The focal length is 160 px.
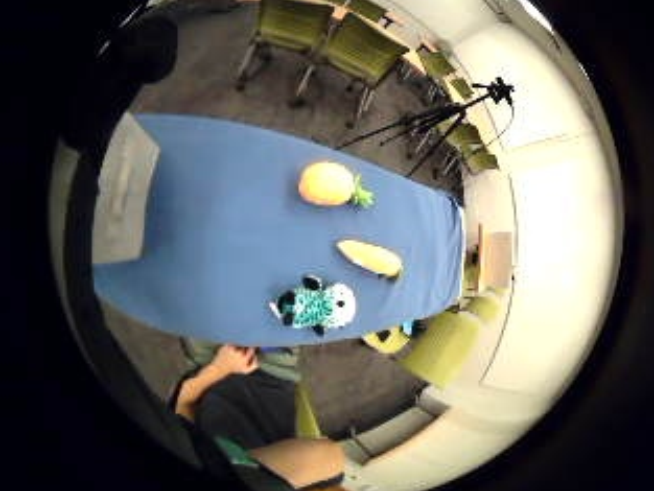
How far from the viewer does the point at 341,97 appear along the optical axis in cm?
106.9

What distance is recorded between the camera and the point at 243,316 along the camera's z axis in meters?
0.28

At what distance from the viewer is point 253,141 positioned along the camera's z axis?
0.908 feet

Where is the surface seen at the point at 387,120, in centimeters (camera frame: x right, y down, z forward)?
(63.1, -131.9, 128.6)

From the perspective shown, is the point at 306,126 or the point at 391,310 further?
the point at 306,126

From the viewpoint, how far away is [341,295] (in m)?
0.30

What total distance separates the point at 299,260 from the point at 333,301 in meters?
0.11

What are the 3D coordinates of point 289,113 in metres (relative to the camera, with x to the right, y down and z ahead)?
(-0.292, -0.976, 0.925)

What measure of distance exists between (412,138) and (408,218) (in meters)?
1.68

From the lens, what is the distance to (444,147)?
5.555 feet

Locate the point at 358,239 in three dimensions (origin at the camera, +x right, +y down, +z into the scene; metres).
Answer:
(0.075, -0.015, 0.374)

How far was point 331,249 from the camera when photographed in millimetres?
347

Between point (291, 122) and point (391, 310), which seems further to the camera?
point (291, 122)

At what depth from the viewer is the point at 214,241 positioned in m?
0.26

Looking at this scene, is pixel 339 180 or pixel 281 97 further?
pixel 281 97

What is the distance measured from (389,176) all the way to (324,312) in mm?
398

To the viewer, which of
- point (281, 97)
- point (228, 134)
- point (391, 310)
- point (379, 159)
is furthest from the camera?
point (379, 159)

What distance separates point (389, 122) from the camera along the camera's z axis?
129.6 cm

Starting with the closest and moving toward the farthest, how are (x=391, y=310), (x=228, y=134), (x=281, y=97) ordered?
(x=228, y=134) → (x=391, y=310) → (x=281, y=97)

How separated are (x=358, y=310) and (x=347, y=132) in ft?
4.39

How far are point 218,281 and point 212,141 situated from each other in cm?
28.8

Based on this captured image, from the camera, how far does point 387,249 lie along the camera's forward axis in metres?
0.41

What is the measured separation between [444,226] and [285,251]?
0.60 m
